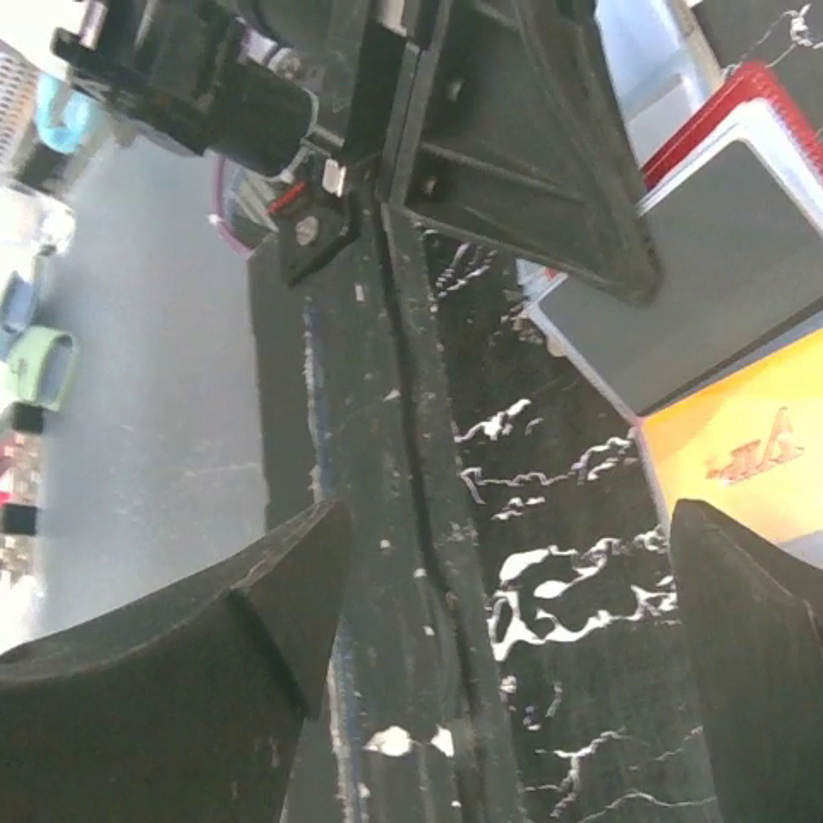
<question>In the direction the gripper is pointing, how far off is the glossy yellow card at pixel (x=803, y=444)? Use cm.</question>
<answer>about 5 cm</answer>
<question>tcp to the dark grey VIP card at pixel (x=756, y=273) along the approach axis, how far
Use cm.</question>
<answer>about 9 cm</answer>
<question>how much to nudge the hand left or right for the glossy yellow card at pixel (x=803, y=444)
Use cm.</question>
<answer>right 8 cm</answer>
